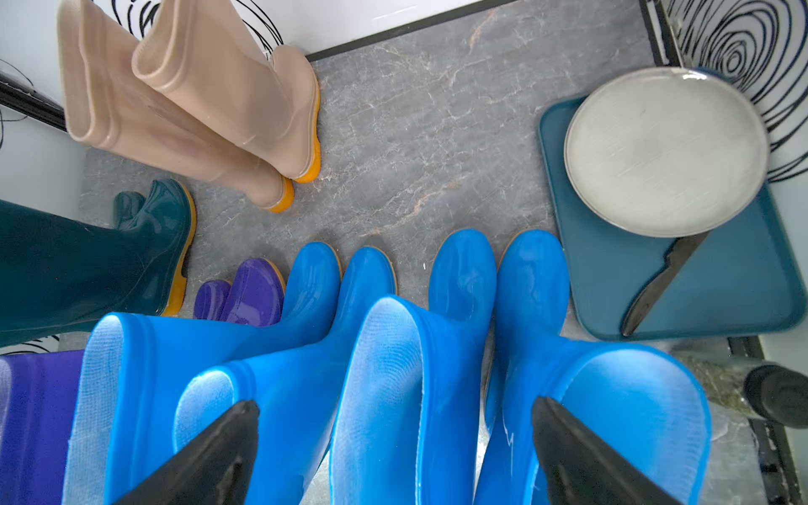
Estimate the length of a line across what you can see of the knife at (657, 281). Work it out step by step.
True size: about 13.8 cm
Opposite edges: (620, 330), (693, 235)
Size in pixels = sqrt((693 - 620)^2 + (330 - 235)^2) = 120 px
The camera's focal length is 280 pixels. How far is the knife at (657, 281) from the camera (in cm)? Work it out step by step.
Distance = focal length * true size / size in pixels = 280 * 13.8 / 120 = 32.2 cm
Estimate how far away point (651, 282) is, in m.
0.342
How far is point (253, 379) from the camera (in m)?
0.170
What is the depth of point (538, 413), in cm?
9.2
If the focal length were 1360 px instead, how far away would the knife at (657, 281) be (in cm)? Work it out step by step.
Distance = focal length * true size / size in pixels = 1360 * 13.8 / 120 = 156.4 cm
